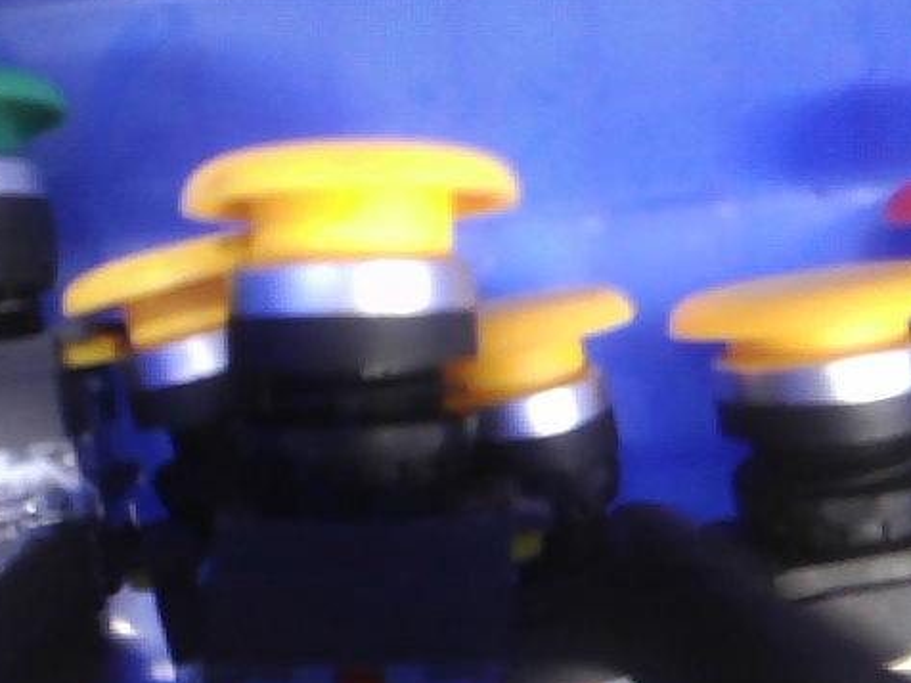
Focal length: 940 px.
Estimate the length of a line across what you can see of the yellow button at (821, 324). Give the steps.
Physical span ≈ 1.3 cm
Edge pixels: (812, 270), (827, 360)
Span in pixels = √((827 − 812)² + (360 − 270)²) = 91 px
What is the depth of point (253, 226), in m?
0.10
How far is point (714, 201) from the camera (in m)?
0.15
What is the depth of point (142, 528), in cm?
10.9
